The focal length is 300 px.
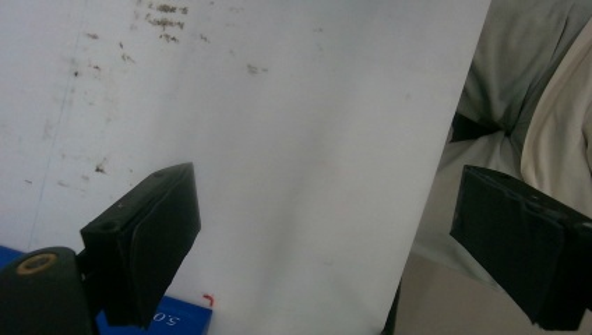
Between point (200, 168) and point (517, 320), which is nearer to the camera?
point (200, 168)

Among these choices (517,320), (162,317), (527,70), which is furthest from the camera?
(517,320)

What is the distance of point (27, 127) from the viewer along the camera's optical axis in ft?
0.774

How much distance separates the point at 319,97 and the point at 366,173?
71 millimetres

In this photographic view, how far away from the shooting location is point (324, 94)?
0.779 feet

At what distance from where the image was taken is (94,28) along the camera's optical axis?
9.12 inches

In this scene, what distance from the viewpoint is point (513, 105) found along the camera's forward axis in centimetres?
39.3

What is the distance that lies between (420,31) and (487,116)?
257mm

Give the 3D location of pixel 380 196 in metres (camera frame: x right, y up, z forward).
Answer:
(0.067, -0.023, 0.243)

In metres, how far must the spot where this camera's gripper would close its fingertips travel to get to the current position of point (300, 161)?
0.128

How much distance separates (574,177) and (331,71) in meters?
0.306

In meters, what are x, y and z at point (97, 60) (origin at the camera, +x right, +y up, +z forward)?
(-0.155, 0.083, 0.233)

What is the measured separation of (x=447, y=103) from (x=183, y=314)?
26.6 cm

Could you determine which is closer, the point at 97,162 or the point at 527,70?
the point at 97,162

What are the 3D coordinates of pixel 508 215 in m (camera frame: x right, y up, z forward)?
(0.052, -0.012, 0.073)

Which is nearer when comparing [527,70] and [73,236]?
[73,236]

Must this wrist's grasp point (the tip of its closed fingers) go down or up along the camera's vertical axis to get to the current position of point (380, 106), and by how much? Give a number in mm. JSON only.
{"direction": "up", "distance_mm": 56}

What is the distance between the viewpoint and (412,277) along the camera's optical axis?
0.931 meters

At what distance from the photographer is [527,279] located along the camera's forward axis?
0.227 ft

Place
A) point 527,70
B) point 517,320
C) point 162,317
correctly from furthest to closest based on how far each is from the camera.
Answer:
point 517,320 > point 527,70 > point 162,317

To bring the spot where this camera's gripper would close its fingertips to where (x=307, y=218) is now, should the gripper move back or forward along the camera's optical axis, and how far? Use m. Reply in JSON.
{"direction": "forward", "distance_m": 0.130}

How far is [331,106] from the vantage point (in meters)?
0.238

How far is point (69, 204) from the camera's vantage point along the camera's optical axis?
240 mm

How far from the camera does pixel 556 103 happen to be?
0.346 metres

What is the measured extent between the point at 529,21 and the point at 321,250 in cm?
35.6

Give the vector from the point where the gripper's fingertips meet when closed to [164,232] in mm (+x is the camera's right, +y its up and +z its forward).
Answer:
(-43, -9, -38)

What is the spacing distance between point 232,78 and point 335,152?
9.9 centimetres
